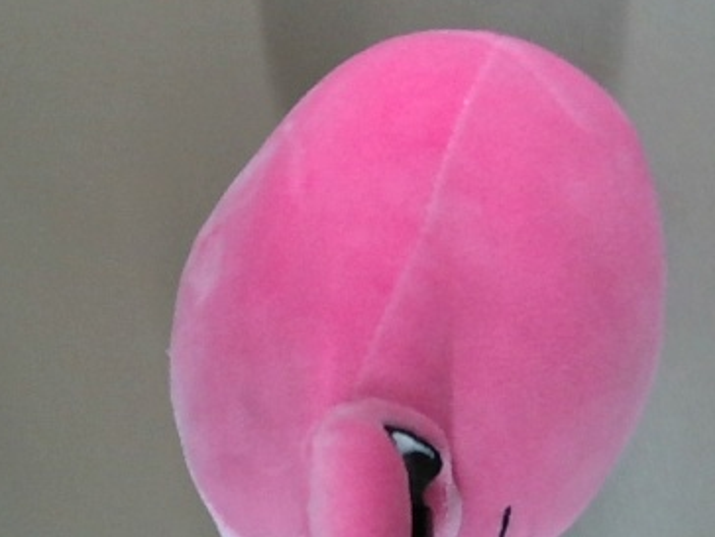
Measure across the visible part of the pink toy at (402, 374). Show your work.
Actual size ≈ 12.4 cm
Edges: (210, 216), (576, 517)
Apparent size = √((576 - 210)² + (517 - 216)²) = 474 px
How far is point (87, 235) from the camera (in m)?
0.417
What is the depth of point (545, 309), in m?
0.179
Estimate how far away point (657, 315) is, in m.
0.206
